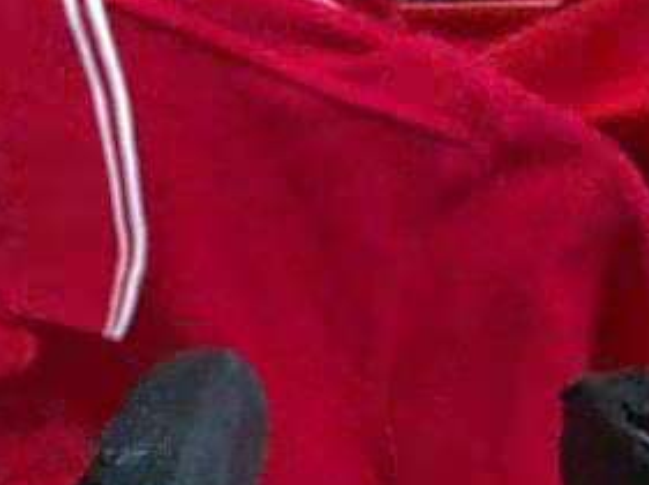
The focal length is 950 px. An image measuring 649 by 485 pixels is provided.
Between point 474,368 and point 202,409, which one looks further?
point 474,368

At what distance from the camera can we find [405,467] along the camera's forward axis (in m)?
0.278

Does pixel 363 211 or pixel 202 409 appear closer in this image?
pixel 202 409

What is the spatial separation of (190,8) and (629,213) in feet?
0.349

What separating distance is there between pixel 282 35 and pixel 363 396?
106mm

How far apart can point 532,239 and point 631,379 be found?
137 mm

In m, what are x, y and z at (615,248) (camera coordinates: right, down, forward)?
(0.067, 0.002, 0.217)

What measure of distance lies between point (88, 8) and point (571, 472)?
0.498 ft

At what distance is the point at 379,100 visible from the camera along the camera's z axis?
21.0 cm

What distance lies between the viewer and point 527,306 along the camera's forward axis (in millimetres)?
226

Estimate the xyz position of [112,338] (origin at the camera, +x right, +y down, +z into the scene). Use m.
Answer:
(-0.055, 0.025, 0.245)

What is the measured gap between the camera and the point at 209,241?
23.3 centimetres

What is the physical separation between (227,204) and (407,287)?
50mm

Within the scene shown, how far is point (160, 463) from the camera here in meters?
0.073

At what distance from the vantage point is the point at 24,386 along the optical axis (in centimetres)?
26.6

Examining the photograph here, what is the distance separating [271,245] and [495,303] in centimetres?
5.7

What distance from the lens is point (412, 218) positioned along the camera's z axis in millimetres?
227

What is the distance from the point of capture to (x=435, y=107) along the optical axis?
8.29 inches

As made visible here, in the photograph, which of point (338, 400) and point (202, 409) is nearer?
point (202, 409)

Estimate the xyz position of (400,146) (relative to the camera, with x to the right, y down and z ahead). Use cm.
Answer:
(1.7, -2.1, 21.6)

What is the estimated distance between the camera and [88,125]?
214 millimetres
